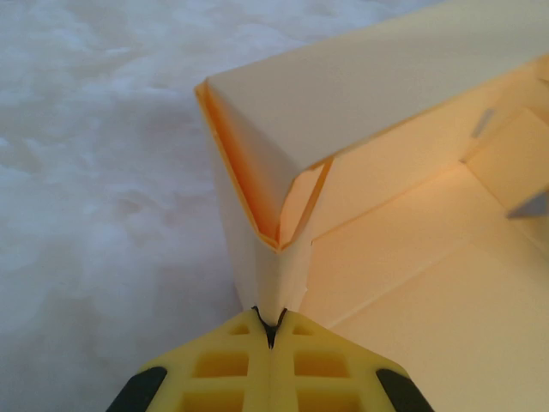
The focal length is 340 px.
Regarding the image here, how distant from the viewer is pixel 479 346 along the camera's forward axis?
15.2 cm

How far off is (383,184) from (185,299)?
10.8 centimetres

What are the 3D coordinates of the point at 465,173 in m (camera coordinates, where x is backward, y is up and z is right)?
(-0.191, 0.020, 0.112)

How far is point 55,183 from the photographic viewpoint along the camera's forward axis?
166 millimetres

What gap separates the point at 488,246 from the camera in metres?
0.17

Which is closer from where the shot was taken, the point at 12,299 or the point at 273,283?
the point at 273,283

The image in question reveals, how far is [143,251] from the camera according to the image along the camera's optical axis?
157 millimetres

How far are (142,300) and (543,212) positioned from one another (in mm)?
208

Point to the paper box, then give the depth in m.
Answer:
(386, 86), 0.078 m

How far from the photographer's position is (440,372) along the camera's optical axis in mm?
146

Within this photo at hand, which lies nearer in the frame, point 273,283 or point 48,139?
point 273,283

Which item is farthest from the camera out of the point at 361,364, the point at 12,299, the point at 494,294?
the point at 494,294

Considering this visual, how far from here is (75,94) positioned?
189 millimetres

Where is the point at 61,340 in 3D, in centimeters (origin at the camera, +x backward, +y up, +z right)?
(-13.8, -5.4, -8.6)

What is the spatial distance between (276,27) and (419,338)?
0.682ft

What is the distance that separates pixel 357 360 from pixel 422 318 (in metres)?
0.11

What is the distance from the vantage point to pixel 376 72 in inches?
3.20

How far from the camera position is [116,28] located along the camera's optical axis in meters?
0.21
